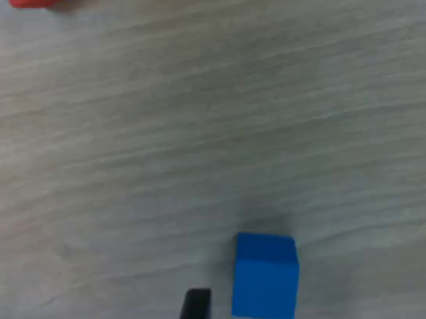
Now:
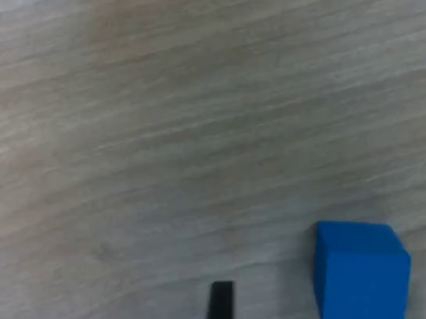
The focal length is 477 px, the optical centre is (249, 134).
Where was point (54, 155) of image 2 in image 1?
[27, 172]
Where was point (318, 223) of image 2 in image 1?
[238, 234]
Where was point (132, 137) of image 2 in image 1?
[91, 161]
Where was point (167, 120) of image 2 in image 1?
[119, 149]
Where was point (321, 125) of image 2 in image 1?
[242, 158]
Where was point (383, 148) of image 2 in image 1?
[290, 178]
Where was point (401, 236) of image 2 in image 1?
[300, 247]
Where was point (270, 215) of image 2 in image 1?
[200, 226]
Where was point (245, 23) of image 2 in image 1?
[183, 77]
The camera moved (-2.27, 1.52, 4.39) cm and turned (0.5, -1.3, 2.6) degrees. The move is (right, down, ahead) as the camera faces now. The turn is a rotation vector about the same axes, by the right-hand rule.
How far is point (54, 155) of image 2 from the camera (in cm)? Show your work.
Same point in image 1: (27, 172)
Lens distortion: small
Without the rotation = (27, 172) rotated by (-0.5, 1.3, -2.6) degrees = (42, 185)
Disparity in y = 185 − 155 = 30 px
Pixels from centre = 185 − 134 = 51 px
Depth = (focal length × move down − pixels from centre × move ahead) ÷ disparity = (477 × 1.52 − 51 × 4.39) ÷ 30 = (725.04 − 223.89) ÷ 30 = 501.15 ÷ 30 = 16.7 cm
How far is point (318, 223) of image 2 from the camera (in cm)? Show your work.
Same point in image 1: (238, 234)
Lens distortion: small
Without the rotation = (238, 234) rotated by (-0.5, 1.3, -2.6) degrees = (253, 238)
Disparity in x = 253 − 318 = -65 px
Pixels from centre = 253 − 249 = 4 px
Depth = (focal length × move right − pixels from centre × move ahead) ÷ disparity = (477 × (-2.27) − 4 × 4.39) ÷ (-65) = (-1082.79 − 17.56) ÷ (-65) = -1100.35 ÷ (-65) = 16.9 cm
